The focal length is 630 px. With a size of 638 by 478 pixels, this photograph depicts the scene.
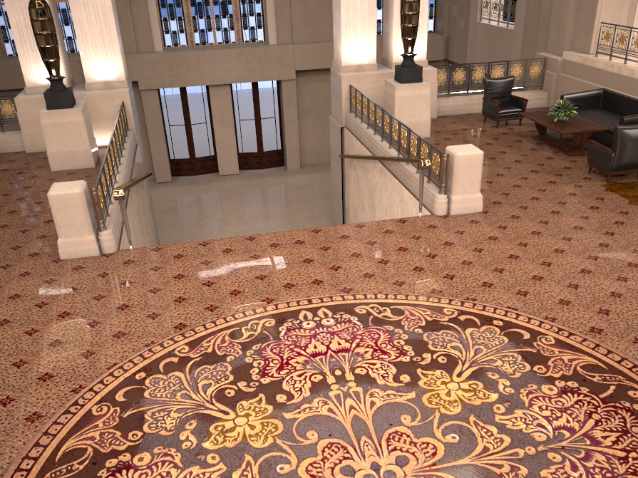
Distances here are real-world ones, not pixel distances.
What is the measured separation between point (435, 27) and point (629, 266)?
15.0m

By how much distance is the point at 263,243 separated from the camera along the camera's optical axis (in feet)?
25.2

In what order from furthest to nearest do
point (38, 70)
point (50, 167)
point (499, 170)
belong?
point (38, 70) > point (50, 167) > point (499, 170)

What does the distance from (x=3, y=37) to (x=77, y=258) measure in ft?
43.1

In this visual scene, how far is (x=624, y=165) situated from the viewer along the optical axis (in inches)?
355

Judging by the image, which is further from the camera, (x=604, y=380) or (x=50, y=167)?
(x=50, y=167)

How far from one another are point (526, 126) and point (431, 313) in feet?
24.4

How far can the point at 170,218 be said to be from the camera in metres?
16.7

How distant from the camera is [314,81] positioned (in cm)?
1965

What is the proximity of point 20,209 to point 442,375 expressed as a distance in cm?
677

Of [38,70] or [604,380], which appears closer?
[604,380]

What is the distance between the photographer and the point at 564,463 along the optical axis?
13.6 ft

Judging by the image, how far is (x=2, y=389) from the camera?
516 centimetres

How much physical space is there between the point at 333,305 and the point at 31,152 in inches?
316

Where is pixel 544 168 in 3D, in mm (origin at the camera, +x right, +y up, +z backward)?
(3523, 1095, -9914)

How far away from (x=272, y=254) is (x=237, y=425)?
3.00m

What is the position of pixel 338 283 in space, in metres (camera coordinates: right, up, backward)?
(0.20, -0.48, -6.65)

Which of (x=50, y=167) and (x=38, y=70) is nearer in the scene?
(x=50, y=167)

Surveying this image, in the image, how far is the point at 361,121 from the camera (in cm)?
1190

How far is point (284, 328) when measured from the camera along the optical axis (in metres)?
5.88

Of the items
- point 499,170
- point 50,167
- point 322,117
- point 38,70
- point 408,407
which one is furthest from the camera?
point 322,117

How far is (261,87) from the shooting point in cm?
1926

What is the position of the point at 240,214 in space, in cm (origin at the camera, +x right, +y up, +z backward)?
(-207, 62, -1677)
